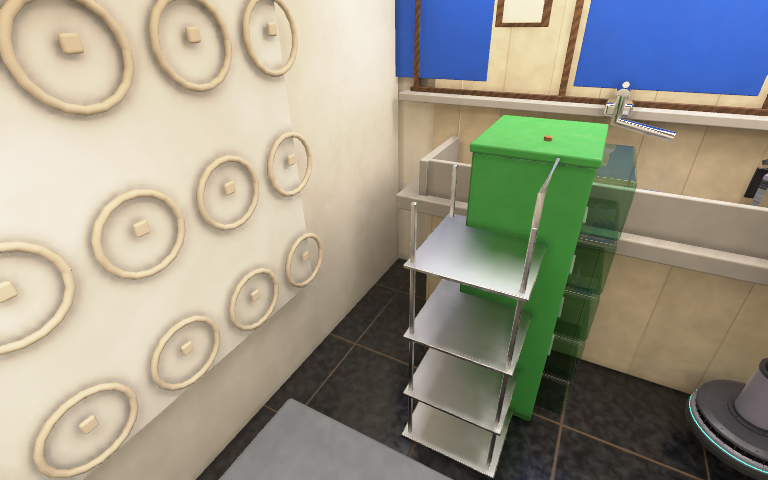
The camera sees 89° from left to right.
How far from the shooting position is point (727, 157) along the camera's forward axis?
6.314 ft

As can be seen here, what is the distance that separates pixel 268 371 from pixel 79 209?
50.57 inches

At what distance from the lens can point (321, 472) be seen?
2.961ft

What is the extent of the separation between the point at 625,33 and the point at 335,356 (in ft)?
7.503

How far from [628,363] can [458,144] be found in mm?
1609

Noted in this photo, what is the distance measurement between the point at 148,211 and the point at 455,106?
186.0 centimetres

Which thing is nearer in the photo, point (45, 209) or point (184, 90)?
point (45, 209)

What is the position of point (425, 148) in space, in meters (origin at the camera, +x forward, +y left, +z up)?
(2.715, -0.287, 0.633)

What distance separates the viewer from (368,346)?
7.971 feet

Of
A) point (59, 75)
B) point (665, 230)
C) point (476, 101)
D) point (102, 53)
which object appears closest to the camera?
point (59, 75)

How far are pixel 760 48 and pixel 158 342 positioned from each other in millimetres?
2697

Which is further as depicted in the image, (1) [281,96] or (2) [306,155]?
(2) [306,155]

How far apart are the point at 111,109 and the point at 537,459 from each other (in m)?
2.114

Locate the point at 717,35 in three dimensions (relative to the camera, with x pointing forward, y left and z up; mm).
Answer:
(1744, -1483, 909)

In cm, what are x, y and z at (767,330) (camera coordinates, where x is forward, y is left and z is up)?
(176.0, -172.0, -40.6)

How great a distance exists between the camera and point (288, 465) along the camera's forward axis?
91.8 cm

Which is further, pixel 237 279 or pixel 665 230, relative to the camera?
pixel 665 230

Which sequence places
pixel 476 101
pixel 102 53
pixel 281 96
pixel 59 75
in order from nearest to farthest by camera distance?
pixel 59 75 → pixel 102 53 → pixel 281 96 → pixel 476 101

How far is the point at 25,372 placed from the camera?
1019 mm

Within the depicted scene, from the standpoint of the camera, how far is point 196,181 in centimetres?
133.9

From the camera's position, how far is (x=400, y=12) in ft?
7.697

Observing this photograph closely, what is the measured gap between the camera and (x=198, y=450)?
5.682 ft

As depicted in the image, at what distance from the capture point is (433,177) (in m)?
2.187
